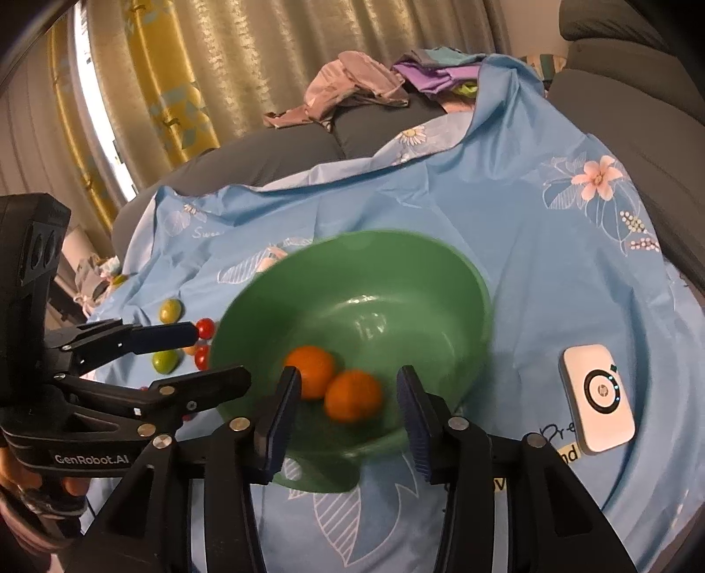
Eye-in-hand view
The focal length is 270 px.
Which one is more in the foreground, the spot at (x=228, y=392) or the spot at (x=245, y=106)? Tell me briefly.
The spot at (x=228, y=392).
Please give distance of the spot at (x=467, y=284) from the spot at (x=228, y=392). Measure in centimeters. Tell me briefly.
About 16.8 cm.
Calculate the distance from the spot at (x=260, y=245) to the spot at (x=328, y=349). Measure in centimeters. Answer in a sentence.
I'd say 29.0 cm.
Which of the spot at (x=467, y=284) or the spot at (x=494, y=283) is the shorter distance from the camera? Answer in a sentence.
The spot at (x=467, y=284) is closer.
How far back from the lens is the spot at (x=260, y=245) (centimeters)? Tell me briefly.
Roughly 46.0 cm.
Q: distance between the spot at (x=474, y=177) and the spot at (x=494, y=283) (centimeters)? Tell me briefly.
Around 32.3 cm, point to point.
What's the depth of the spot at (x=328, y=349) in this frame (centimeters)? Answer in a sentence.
I'd say 25.1 cm.
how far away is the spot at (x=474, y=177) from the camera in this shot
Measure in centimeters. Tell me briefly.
Somewhere near 46.9 cm.
